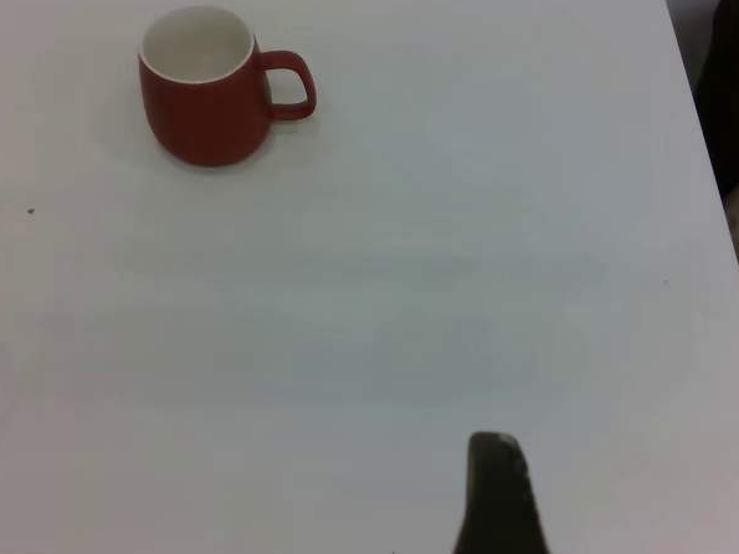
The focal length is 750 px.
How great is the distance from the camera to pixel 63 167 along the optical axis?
580mm

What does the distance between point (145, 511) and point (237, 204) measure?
0.229 meters

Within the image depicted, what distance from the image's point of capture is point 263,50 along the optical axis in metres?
0.652

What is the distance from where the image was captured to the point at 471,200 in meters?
0.575

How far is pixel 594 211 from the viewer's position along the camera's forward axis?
573mm

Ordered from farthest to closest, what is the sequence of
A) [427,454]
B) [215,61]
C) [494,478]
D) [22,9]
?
[22,9], [215,61], [427,454], [494,478]

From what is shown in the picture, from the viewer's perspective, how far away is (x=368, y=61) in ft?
2.124

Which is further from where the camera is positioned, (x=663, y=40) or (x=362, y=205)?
(x=663, y=40)

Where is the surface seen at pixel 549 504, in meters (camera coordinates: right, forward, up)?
(0.109, 0.460, -0.138)

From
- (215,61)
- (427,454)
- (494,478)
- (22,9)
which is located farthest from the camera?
(22,9)

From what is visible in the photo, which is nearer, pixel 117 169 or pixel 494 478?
pixel 494 478

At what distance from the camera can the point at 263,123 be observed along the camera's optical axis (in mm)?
570

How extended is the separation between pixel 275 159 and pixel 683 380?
0.335m

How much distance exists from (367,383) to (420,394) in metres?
0.036

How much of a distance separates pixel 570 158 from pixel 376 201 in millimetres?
159

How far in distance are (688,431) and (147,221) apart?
0.399m

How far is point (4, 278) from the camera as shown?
530 millimetres

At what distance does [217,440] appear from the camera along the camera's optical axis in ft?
1.556

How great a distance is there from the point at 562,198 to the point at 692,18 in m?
0.408

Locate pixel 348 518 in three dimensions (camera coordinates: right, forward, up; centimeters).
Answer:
(-1.3, 45.2, -14.4)

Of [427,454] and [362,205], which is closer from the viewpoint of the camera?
[427,454]

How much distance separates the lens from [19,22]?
0.658 meters

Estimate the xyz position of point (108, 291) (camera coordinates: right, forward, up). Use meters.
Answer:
(-0.181, 0.527, -0.010)
